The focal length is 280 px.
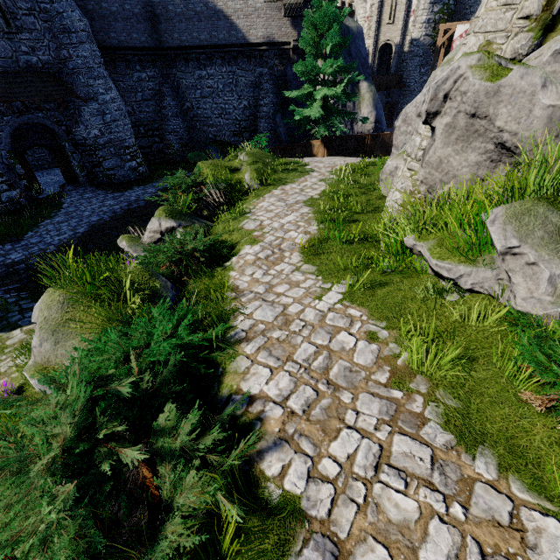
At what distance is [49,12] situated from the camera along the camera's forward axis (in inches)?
619

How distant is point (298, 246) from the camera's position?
22.6ft

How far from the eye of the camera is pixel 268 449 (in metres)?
2.74

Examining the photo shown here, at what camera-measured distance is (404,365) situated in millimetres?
3650

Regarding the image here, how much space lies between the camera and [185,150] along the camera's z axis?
24797 mm

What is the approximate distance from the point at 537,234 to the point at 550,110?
6.56 ft

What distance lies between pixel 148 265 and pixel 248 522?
5.44 metres

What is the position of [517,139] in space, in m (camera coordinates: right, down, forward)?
(3.66, -2.16, 4.31)

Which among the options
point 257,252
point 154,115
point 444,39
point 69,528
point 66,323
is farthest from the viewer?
point 444,39

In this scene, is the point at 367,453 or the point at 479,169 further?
the point at 479,169

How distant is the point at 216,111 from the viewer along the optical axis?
23969 millimetres

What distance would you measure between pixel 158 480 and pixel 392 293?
13.5 feet

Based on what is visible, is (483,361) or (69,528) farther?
(483,361)

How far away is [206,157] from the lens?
25484 mm

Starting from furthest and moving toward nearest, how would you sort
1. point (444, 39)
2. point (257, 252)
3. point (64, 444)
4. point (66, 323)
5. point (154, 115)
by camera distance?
1. point (444, 39)
2. point (154, 115)
3. point (257, 252)
4. point (66, 323)
5. point (64, 444)

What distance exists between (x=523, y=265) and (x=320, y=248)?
3960 millimetres

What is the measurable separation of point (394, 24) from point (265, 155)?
29816 mm

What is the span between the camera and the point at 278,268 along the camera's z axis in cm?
611

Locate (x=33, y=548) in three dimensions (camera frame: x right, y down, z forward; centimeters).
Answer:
(-149, 162, 169)

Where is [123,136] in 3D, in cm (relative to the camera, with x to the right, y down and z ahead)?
(-1110, -1016, 1989)

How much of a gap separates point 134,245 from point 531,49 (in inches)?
372

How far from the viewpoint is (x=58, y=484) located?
6.93ft

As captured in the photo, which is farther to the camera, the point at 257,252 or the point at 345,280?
the point at 257,252
